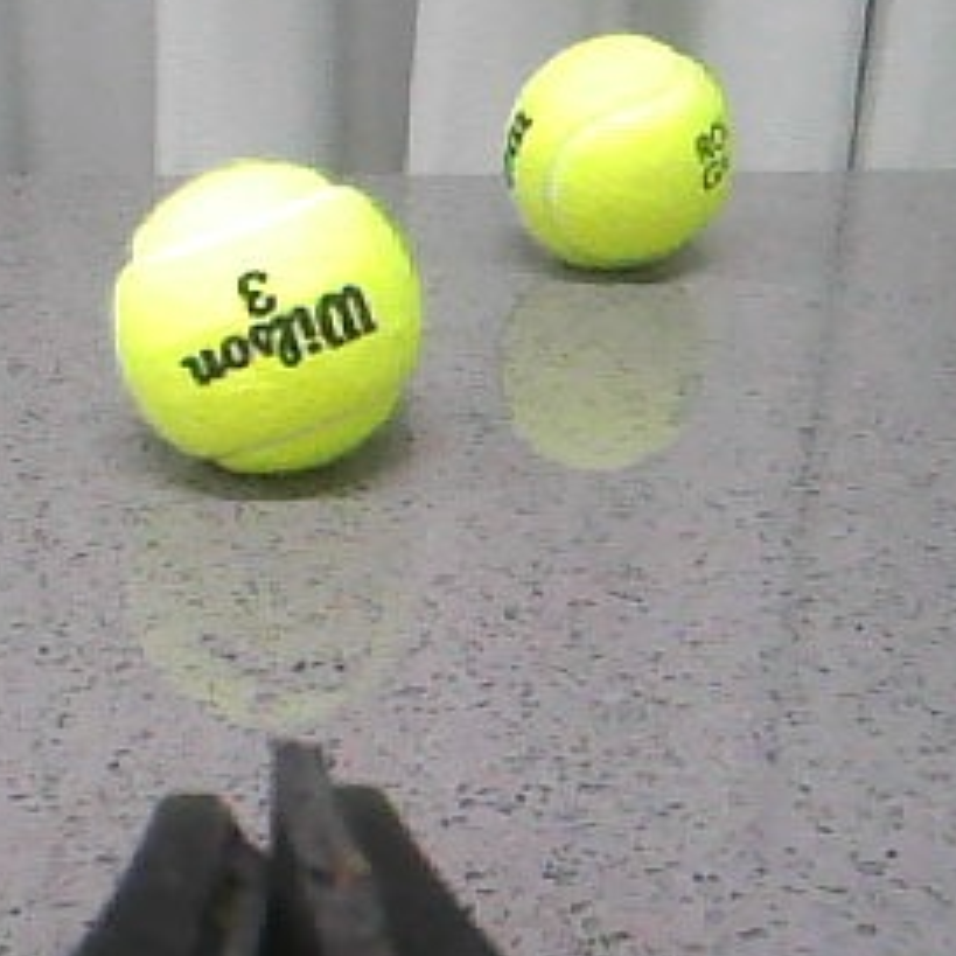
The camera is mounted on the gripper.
The true width of the tennis ball near <271, 292> is 6.5 cm.
